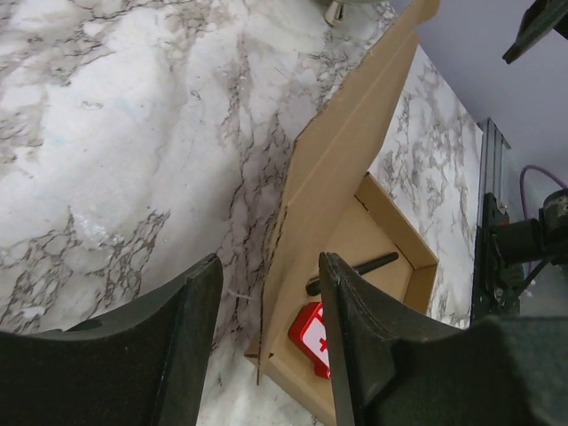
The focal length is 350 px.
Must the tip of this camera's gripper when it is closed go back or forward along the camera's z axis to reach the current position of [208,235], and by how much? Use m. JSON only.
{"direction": "forward", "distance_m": 0.097}

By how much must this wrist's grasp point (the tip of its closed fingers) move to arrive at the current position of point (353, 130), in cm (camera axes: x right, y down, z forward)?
(4.1, -6.3, 3.0)

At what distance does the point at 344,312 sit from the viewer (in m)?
0.092

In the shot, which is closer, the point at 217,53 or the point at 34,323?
the point at 34,323

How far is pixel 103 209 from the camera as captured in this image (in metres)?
0.208

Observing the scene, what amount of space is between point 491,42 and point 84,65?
0.655m

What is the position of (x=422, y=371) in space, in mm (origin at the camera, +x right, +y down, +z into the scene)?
(19, 21, 48)

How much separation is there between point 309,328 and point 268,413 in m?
0.062

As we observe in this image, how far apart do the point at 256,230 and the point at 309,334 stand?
0.087 metres

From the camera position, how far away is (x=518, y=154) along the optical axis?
0.745 metres

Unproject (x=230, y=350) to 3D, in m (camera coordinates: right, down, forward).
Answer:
(-0.038, 0.088, 0.232)

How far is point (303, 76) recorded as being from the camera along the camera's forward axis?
0.369 m

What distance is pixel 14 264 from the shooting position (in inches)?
6.84

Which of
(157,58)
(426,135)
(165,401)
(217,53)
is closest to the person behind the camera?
(165,401)

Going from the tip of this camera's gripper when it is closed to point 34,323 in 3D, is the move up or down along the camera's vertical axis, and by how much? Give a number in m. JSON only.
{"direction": "down", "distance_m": 0.034}

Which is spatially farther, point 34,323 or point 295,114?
point 295,114

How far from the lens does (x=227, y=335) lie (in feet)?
0.766

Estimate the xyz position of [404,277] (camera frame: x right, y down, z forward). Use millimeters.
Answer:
(126, 64, 374)

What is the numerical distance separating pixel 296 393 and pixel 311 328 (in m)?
0.044

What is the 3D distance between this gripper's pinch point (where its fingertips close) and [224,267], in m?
0.106

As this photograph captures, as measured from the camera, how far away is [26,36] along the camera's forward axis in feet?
0.684

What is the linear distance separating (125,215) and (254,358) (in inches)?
4.89

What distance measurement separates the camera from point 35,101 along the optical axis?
20.1 cm

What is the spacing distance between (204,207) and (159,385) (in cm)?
18.4

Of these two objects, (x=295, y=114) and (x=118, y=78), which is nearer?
(x=118, y=78)

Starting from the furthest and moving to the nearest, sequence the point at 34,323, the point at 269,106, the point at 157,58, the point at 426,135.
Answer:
the point at 426,135 > the point at 269,106 > the point at 157,58 > the point at 34,323

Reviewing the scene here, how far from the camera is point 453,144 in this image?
57.1 centimetres
